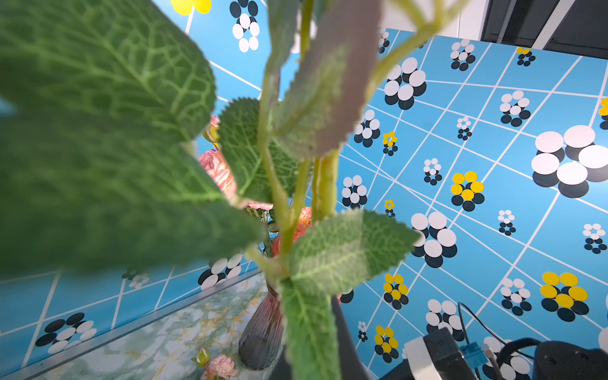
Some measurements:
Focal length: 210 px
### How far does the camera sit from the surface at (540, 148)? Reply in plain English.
Seen from the camera, the surface at (540, 148) lies at a depth of 51.5 cm.

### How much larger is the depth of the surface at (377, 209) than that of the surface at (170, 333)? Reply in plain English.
In this image, the surface at (377, 209) is behind the surface at (170, 333) by roughly 19.5 cm.

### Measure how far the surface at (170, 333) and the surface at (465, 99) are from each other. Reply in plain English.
Taking depth into account, the surface at (170, 333) and the surface at (465, 99) are 96.1 cm apart.

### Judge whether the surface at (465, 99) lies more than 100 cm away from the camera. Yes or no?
no

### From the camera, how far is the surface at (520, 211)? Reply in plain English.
The surface at (520, 211) is at a depth of 52.8 cm.

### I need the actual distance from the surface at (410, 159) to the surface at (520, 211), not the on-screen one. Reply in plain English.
Going straight from the surface at (410, 159) to the surface at (520, 211) covers 28.7 cm.

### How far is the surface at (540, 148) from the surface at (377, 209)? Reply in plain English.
Measured point to point, the surface at (540, 148) and the surface at (377, 209) are 42.3 cm apart.

